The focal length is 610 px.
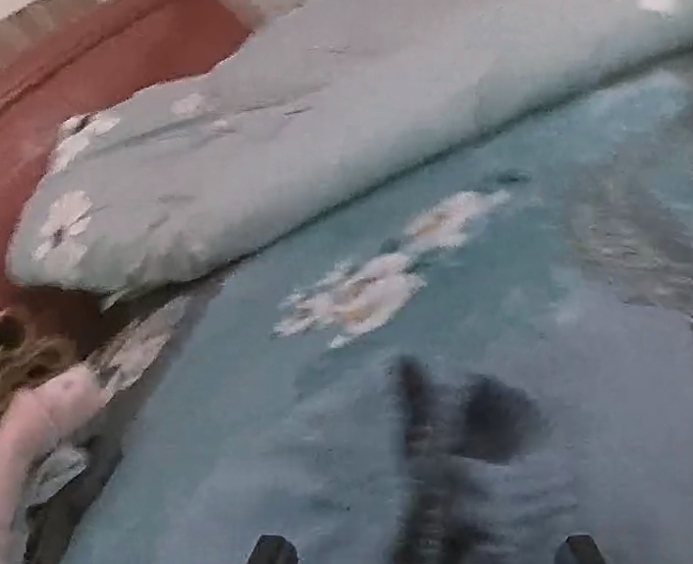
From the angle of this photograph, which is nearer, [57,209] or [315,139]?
[315,139]

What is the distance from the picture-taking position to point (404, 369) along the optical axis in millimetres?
217

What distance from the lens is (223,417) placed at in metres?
0.462

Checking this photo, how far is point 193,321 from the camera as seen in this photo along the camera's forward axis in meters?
0.725

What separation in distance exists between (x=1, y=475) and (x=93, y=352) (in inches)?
26.24

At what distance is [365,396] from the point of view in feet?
0.706

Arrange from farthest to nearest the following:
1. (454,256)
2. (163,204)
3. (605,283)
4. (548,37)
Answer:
(163,204) → (548,37) → (454,256) → (605,283)

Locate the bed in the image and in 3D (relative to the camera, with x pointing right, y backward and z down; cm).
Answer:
(248, 408), at (-7.4, -44.3, 9.3)

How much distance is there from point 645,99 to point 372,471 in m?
0.357

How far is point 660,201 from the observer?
11.41 inches

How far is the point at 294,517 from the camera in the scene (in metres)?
0.192

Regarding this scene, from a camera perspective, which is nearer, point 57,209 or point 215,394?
point 215,394

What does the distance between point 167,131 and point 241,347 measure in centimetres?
60.6

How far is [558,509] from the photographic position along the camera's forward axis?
0.165 m

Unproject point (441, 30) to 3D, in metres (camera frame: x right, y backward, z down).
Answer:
(0.128, -0.831, -0.375)

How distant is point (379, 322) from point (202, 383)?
0.745 feet

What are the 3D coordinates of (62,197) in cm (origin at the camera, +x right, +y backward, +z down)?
(-49.7, -97.1, -16.5)

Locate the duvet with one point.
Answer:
(425, 64)

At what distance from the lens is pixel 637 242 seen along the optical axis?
0.277 metres
